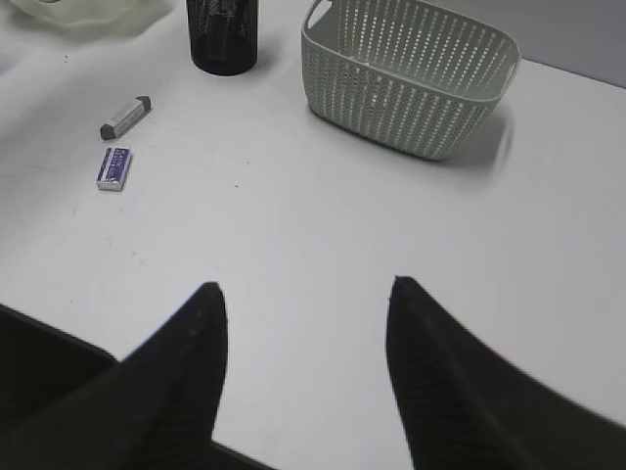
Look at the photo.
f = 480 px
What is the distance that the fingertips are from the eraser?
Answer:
around 14.5 inches
